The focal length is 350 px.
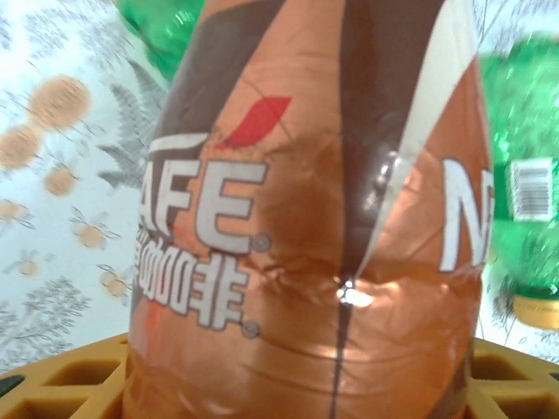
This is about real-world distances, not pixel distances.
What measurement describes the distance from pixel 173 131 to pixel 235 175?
0.02m

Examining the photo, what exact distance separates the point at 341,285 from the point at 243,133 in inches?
1.13

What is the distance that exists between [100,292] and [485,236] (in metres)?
0.21

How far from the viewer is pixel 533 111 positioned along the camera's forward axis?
0.593 feet

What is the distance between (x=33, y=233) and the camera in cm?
21.9

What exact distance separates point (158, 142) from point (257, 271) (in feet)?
0.11

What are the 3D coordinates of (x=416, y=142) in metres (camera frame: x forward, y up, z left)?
(0.054, 0.011, -0.022)

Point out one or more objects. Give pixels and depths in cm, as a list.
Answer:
- brown-labelled plastic bottle [314,218]: 5.2 cm

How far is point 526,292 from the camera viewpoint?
0.20m

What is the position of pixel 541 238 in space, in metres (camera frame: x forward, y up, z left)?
(0.180, -0.015, -0.140)

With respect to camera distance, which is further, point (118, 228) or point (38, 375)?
point (118, 228)

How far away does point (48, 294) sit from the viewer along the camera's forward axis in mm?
212

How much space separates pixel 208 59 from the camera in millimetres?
62

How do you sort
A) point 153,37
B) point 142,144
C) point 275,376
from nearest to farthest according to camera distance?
point 275,376
point 153,37
point 142,144

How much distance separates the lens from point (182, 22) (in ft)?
0.65

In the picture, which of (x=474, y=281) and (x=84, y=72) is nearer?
(x=474, y=281)

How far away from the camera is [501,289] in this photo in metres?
0.22

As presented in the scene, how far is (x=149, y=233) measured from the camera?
0.06 meters
